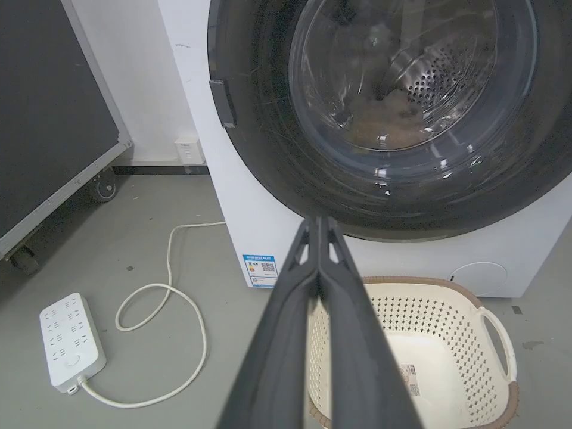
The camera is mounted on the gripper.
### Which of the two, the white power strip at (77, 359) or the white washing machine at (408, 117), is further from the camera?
The white power strip

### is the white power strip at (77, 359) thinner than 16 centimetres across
Yes

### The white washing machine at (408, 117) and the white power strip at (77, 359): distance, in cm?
78.4 centimetres

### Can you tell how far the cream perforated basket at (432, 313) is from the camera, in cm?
56.3 centimetres

